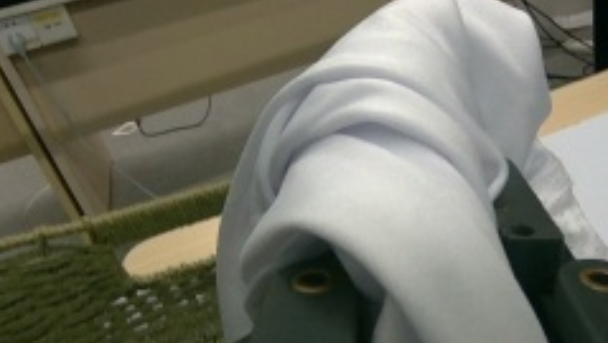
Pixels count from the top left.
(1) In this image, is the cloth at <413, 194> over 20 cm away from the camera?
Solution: no
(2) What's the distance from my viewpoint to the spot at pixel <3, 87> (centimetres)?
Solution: Roughly 157.5 cm from the viewpoint.
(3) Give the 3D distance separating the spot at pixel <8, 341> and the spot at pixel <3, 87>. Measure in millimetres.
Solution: 1442 mm
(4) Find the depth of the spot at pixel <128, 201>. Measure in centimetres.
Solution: It's about 208.8 cm away.
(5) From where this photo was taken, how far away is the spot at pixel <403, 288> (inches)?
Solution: The spot at pixel <403, 288> sits about 2.7 in away.
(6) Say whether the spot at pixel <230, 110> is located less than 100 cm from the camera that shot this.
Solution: no
